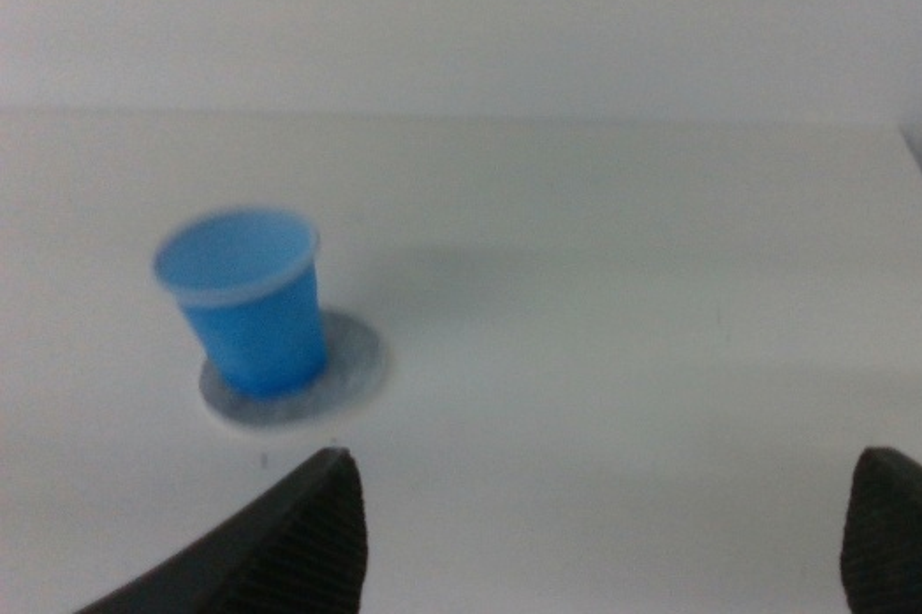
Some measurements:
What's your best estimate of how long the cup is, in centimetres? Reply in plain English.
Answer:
Looks like 8.7 cm.
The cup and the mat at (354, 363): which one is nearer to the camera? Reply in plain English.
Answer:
That would be the cup.
